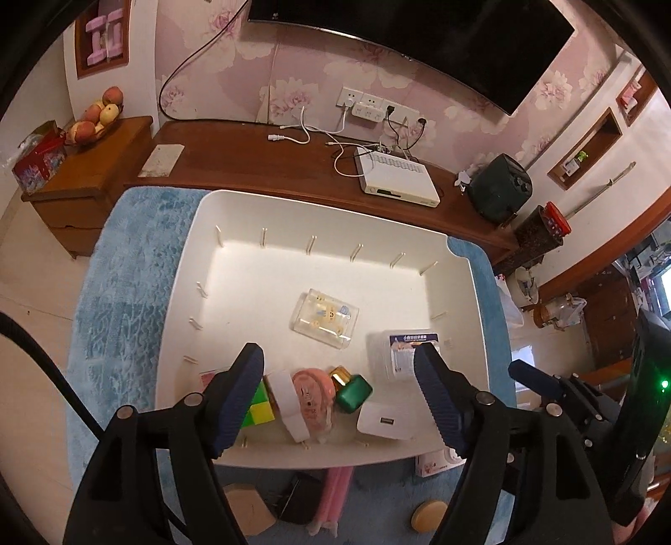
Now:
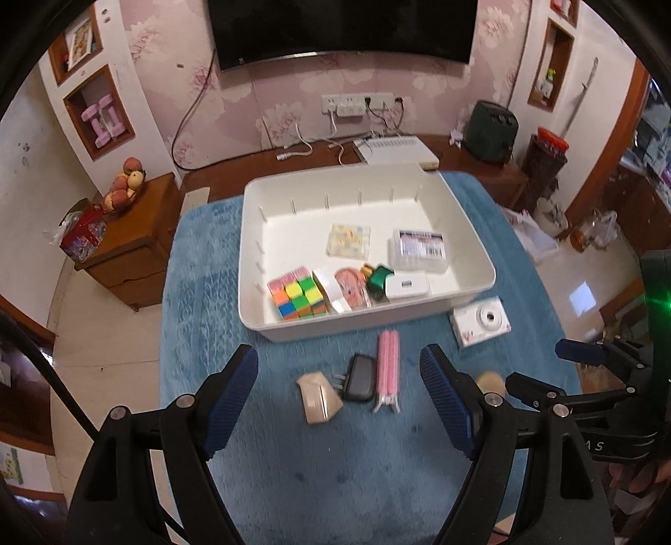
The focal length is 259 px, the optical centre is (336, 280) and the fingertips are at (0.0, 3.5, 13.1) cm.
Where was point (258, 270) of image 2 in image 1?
[192, 328]
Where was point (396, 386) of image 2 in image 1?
[338, 515]
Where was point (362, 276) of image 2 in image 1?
[331, 388]
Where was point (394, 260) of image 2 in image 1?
[376, 362]
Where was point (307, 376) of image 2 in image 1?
[237, 491]
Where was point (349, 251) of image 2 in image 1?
[321, 333]
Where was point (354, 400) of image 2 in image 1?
[288, 521]
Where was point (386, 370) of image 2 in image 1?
[330, 502]
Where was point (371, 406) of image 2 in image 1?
[307, 528]
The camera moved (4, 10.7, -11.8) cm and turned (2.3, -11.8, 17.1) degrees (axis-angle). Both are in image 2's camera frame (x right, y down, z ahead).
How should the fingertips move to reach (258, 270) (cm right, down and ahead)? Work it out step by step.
In image 1: (192, 328)
Lens distortion: too large to triangulate
Estimated depth ≈ 36.6 cm
Right of the camera ≈ -11.5 cm
Down from the camera ≈ -1.5 cm
Offset = (right, down, depth) - fingertips = (-11.5, -1.5, 36.6) - (0.0, 3.5, 13.1) = (-11.5, -5.0, 23.5) cm
Between the fingers? no
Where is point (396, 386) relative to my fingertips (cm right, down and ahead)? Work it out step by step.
In image 1: (338, 515)
Lens distortion: too large to triangulate
Estimated depth ≈ 28.1 cm
Right of the camera ≈ 7.0 cm
Down from the camera ≈ 12.5 cm
Offset = (right, down, depth) - fingertips = (7.0, 12.5, 28.1) - (0.0, 3.5, 13.1) = (7.0, 9.0, 15.0) cm
Between the fingers? no
